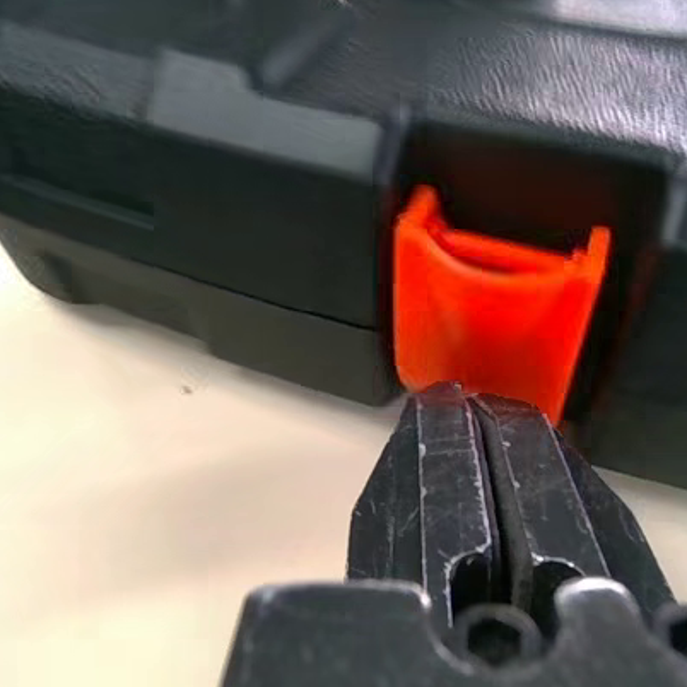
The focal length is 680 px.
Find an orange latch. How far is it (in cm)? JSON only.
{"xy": [489, 311], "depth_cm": 9.1}
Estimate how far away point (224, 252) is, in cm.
10.6
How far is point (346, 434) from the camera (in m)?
0.12
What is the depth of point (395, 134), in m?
0.09
